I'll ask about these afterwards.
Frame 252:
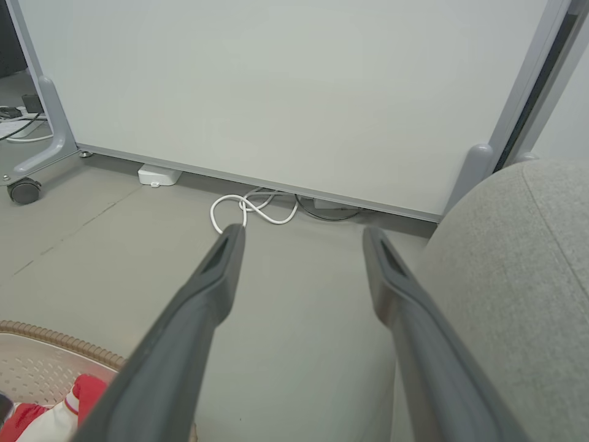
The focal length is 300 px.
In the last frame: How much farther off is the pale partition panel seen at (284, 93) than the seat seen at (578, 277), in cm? About 42.1 cm.
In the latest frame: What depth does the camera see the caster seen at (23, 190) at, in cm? About 69.2 cm.
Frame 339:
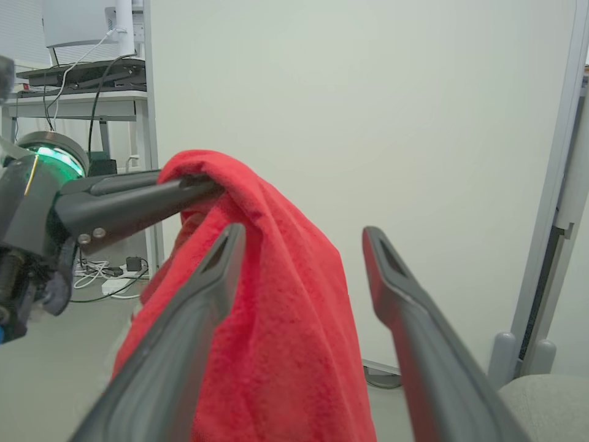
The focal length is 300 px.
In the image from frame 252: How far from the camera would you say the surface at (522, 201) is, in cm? About 20.7 cm.
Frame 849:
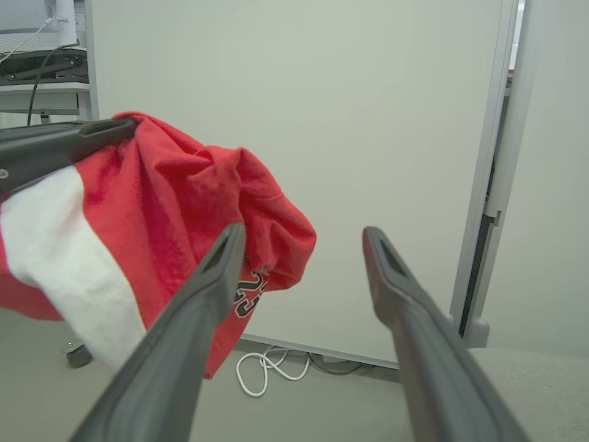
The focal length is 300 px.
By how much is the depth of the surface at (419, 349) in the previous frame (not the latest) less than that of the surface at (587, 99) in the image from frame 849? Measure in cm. 46.1 cm.
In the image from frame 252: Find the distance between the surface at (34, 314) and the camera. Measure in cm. About 48.8 cm.
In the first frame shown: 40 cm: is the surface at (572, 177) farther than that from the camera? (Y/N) N.
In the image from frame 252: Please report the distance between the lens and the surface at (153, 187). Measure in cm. About 79.0 cm.
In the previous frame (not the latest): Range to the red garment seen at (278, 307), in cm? About 12.9 cm.
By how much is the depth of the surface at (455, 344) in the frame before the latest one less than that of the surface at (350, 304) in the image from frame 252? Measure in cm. 47.1 cm.
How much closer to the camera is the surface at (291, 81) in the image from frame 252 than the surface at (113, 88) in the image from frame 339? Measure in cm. 49.3 cm.
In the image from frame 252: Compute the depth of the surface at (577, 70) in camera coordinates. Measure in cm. About 40.6 cm.
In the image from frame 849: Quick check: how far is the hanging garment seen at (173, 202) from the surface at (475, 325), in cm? About 77.2 cm.
